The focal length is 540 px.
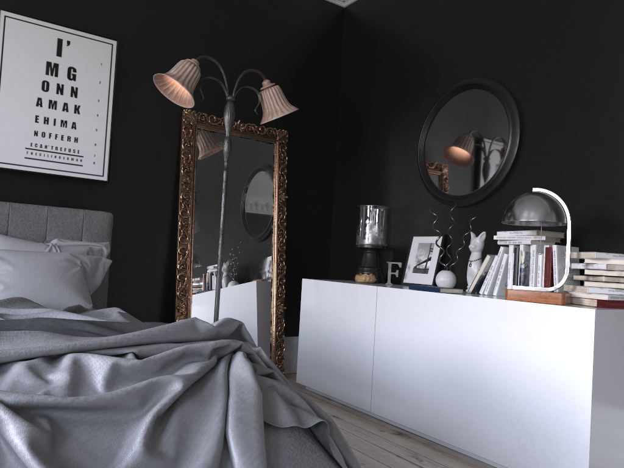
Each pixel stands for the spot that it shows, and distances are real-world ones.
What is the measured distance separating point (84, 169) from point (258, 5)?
2.13m

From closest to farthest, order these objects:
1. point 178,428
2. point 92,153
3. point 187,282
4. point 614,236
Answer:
point 178,428
point 614,236
point 92,153
point 187,282

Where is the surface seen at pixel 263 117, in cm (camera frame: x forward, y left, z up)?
(406, 36, 96)

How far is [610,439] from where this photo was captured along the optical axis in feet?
8.16

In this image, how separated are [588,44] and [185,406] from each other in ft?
10.1

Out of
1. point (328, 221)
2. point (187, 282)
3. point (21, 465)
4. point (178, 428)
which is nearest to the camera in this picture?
point (21, 465)

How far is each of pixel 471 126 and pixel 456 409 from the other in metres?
1.98

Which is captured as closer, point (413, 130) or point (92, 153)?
point (92, 153)

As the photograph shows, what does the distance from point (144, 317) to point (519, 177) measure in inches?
115

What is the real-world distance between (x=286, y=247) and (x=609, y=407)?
301 centimetres

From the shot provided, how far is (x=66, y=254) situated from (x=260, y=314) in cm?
173

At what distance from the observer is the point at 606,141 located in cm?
308

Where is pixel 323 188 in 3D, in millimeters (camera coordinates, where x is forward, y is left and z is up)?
(5162, -114, 537)

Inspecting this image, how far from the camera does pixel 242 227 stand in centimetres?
456

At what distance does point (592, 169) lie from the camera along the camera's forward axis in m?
3.13

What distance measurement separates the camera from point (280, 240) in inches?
187

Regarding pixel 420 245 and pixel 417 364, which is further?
pixel 420 245

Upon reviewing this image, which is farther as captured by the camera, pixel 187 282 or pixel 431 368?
pixel 187 282

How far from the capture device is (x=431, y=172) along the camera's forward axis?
13.6ft

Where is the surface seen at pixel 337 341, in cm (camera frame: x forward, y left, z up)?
(395, -19, -71)

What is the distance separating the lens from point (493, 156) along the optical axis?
3675 mm

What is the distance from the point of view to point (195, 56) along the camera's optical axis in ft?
14.5

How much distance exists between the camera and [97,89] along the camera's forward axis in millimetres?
3956
